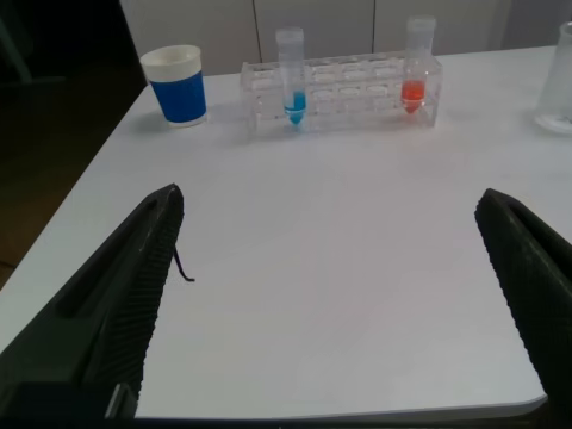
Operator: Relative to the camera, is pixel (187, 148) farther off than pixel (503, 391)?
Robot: yes
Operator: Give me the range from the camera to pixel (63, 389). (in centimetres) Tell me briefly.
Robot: The image puts pixel (63, 389) at a depth of 6.1 cm.
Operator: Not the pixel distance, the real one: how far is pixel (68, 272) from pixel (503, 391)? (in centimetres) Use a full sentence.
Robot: Taking depth into account, pixel (68, 272) and pixel (503, 391) are 35.4 cm apart.
